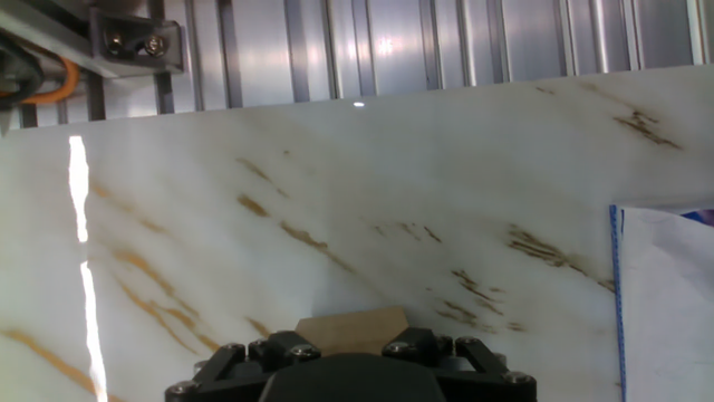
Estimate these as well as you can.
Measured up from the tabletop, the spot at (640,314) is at 3.4 cm.
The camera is 29.2 cm above the tabletop.
